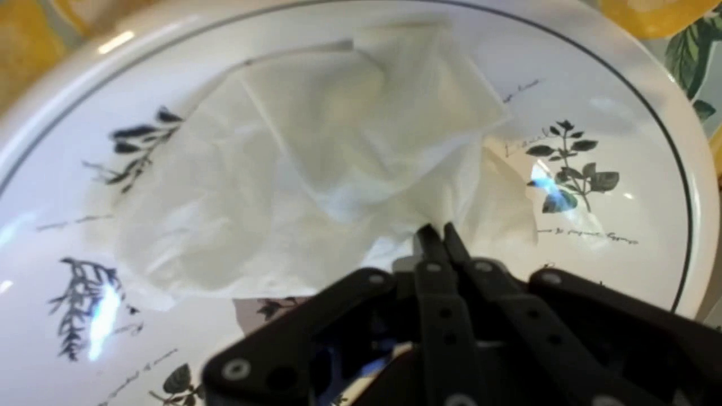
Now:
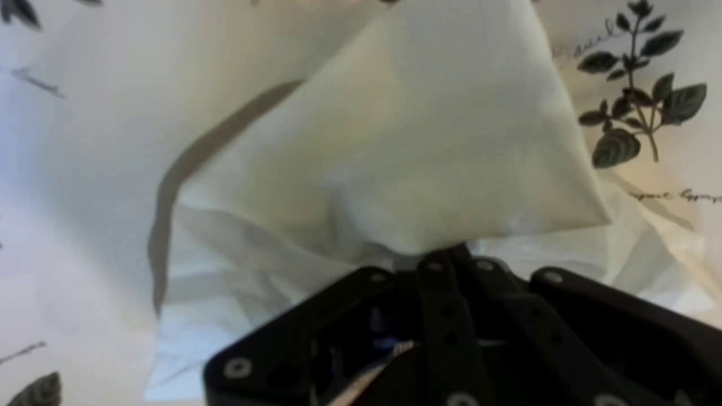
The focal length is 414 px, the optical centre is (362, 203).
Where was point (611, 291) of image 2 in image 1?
on the gripper
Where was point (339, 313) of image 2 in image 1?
on the gripper
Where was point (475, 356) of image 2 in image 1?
on the gripper
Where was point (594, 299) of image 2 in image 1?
on the gripper
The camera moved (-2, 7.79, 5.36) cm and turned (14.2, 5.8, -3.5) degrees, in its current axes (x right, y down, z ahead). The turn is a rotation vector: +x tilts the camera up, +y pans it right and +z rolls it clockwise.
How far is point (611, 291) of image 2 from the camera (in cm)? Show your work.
In image 1: it moves with the camera, so can't triangulate
Depth ≈ 11.3 cm
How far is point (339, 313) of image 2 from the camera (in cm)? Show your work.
In image 1: it moves with the camera, so can't triangulate
Depth ≈ 10.3 cm
